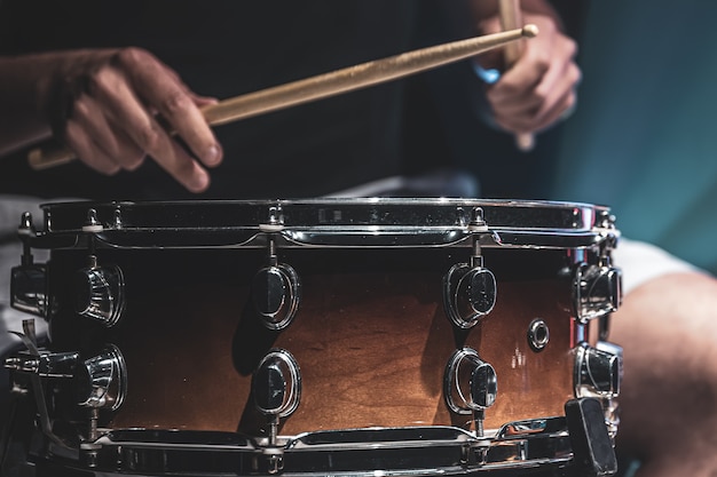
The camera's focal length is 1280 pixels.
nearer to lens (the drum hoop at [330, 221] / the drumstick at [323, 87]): The drum hoop
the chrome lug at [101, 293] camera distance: 812 millimeters
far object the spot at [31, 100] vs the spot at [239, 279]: The spot at [31, 100]
